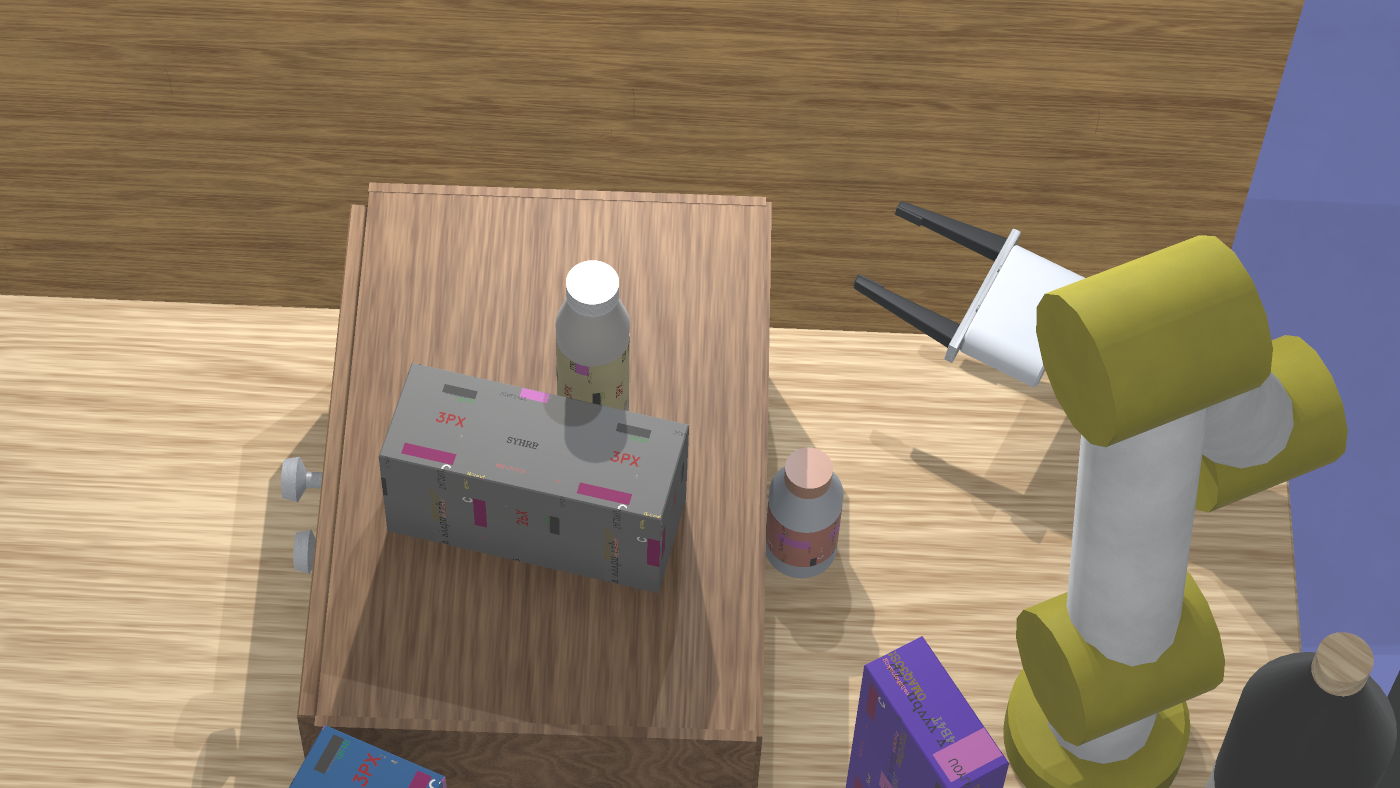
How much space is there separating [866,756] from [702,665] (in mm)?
136

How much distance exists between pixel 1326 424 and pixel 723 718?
1.493ft

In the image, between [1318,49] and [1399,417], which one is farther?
[1318,49]

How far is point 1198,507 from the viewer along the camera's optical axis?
1997 mm

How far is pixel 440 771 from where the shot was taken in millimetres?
1812

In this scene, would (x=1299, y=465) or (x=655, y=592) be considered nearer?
(x=655, y=592)

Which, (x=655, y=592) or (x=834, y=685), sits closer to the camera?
(x=655, y=592)

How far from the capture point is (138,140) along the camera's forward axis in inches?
92.02

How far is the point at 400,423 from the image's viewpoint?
1.77 meters

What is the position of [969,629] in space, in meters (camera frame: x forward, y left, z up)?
(2.019, -0.173, -0.151)

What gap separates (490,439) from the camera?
1.77 m

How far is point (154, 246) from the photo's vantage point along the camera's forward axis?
2.45m

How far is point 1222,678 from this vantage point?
1865mm

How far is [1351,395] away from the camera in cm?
313.1

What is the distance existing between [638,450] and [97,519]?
45.5 cm

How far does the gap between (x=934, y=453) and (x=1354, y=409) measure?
3.758 feet

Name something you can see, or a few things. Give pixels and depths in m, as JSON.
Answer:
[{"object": "box", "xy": [534, 477], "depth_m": 1.757}]

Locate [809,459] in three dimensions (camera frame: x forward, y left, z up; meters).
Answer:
(1.967, -0.068, -0.041)
